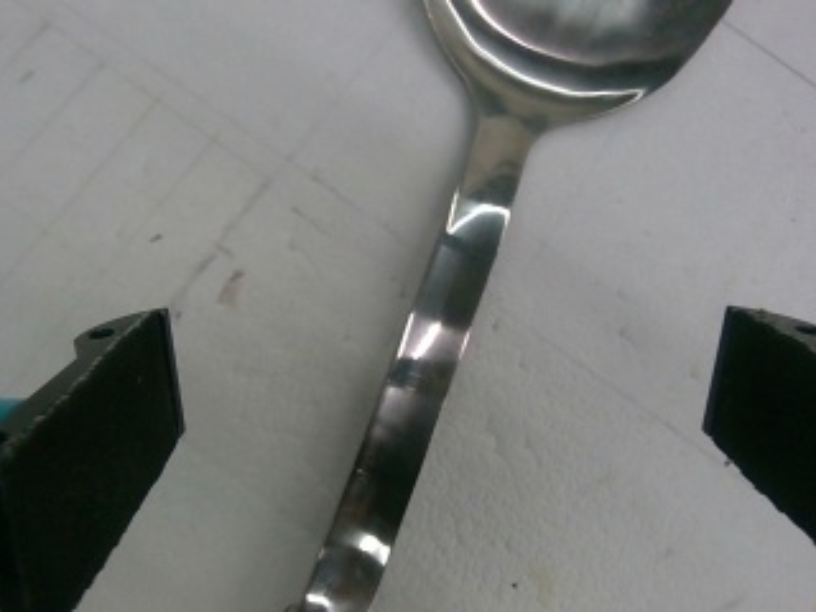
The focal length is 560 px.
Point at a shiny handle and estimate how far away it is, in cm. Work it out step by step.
Location: (353, 554)
Endpoints: (393, 359), (450, 381)
Span in the image = √((450 − 393)² + (381 − 359)²) = 61 px
Actual span ≈ 1.7 cm
Distance = focal length × actual span / span in the image = 560 × 1.7 / 61 = 15.6 cm
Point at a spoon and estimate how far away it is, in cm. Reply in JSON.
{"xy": [557, 59], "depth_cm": 17.2}
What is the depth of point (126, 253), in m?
0.15
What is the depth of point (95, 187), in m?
0.15
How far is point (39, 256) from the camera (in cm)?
14.8
